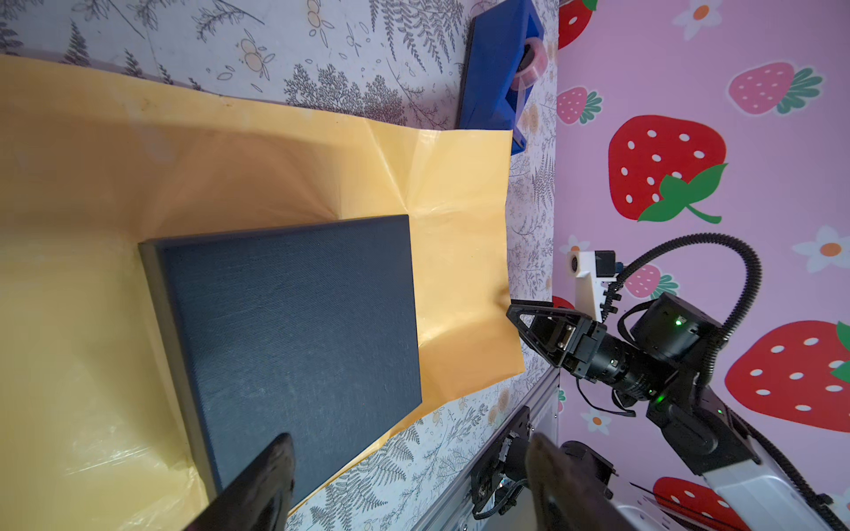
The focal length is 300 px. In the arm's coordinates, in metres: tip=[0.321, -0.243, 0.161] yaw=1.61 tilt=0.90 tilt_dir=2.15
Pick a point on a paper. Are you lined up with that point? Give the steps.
Paper: at (131, 159)
Spot straight below the gripper: (295, 385)
Gap right in the picture ≈ -0.049 m
Gap up in the picture ≈ 0.105 m
Picture right, in the arm's axes = (cos(yaw), sin(yaw)) = (cos(1.61), sin(1.61)) = (-0.039, 0.999)
Picture up, in the arm's axes = (-sin(yaw), cos(yaw)) = (-0.999, -0.039)
Move = gap right · picture right + gap up · picture up = -0.049 · (-0.039, 0.999) + 0.105 · (-0.999, -0.039) = (-0.103, -0.053) m
New position = tip + move = (0.321, -0.243) + (-0.103, -0.053) = (0.218, -0.296) m
Distance to move = √((-0.103)² + (-0.053)²) = 0.116 m
Lined up (within 0.02 m)? 0.116 ≥ 0.02, so no
